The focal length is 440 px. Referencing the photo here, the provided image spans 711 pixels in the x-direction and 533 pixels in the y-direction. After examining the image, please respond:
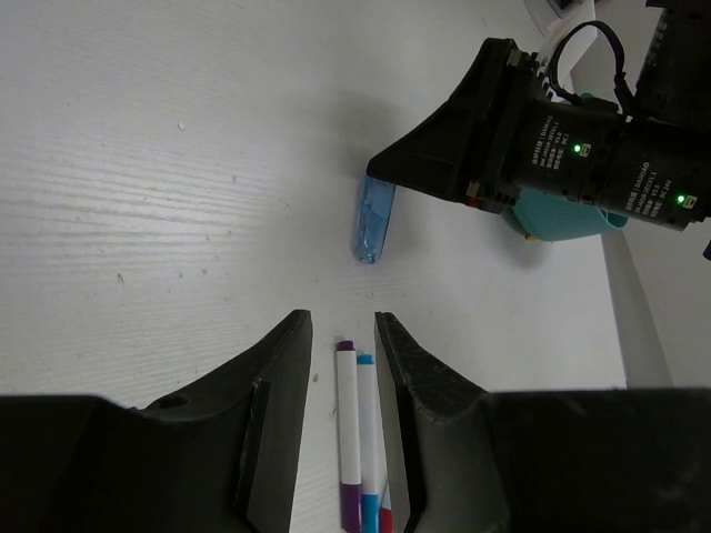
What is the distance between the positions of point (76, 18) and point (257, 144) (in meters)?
0.111

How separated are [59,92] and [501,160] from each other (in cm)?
24.0

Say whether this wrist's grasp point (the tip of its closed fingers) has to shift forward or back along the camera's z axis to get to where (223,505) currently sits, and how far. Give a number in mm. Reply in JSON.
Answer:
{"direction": "back", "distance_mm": 87}

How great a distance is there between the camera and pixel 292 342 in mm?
111

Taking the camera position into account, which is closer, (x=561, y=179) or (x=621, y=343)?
(x=561, y=179)

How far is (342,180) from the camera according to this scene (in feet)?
1.075

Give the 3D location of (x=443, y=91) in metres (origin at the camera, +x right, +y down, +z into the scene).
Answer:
(0.087, -0.184, 0.440)

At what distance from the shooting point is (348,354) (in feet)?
0.970

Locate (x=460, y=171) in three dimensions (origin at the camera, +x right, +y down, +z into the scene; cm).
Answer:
(6.5, -6.4, 27.6)

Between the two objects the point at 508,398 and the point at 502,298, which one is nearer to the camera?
the point at 508,398

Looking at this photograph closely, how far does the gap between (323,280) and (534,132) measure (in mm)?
163

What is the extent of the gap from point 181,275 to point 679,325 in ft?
2.458

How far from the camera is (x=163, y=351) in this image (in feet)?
0.737

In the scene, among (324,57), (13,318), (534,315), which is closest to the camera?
(13,318)

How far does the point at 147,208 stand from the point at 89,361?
0.270 feet

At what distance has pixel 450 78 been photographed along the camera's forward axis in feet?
1.485

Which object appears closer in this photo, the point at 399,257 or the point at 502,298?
the point at 399,257

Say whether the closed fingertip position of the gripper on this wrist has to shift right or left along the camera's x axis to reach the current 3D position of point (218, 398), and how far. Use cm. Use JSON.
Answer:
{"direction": "left", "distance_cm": 1.9}

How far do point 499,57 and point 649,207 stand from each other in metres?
0.121

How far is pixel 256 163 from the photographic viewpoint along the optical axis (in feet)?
0.917

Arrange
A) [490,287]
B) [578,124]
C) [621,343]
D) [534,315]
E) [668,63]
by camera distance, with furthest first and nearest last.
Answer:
[621,343] > [534,315] > [490,287] > [578,124] > [668,63]

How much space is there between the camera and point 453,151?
0.288 metres

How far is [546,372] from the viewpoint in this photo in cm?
49.1

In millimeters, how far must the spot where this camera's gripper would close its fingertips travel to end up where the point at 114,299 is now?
131

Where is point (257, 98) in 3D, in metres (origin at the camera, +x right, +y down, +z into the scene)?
(-0.068, -0.116, 0.288)

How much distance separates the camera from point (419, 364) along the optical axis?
0.309ft

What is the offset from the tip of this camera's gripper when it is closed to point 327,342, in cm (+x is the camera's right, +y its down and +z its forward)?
(-1.5, 3.1, 14.6)
